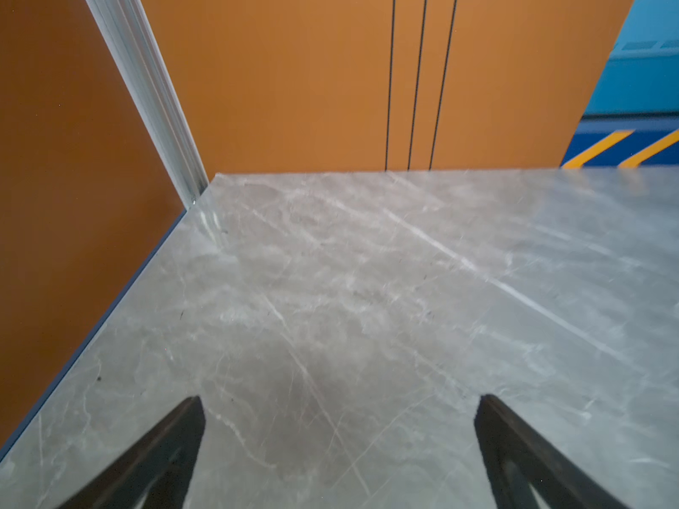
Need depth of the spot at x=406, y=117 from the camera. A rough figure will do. 43 cm
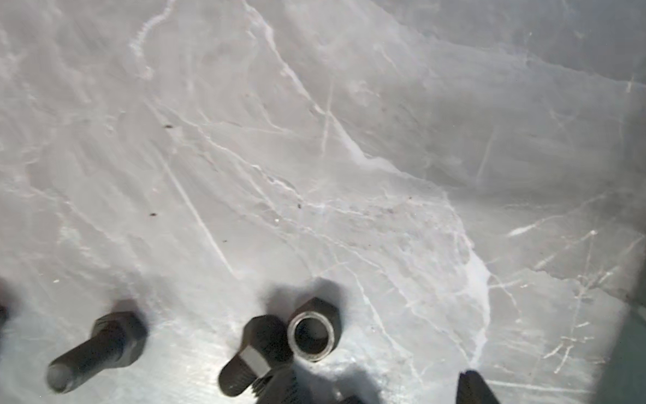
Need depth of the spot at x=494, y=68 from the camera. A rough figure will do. 14 cm
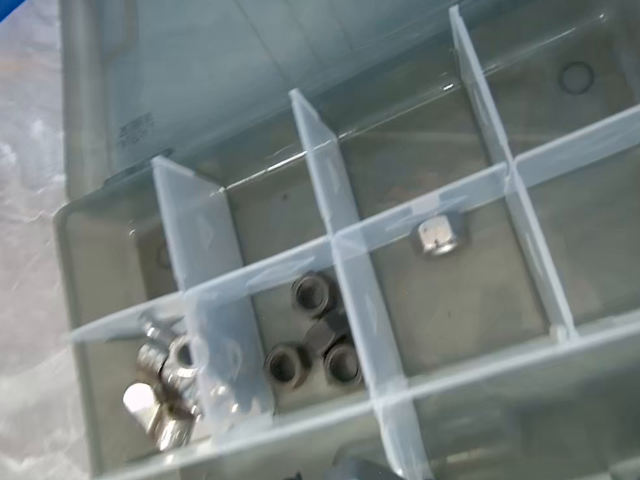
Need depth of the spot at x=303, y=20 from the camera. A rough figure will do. 26 cm
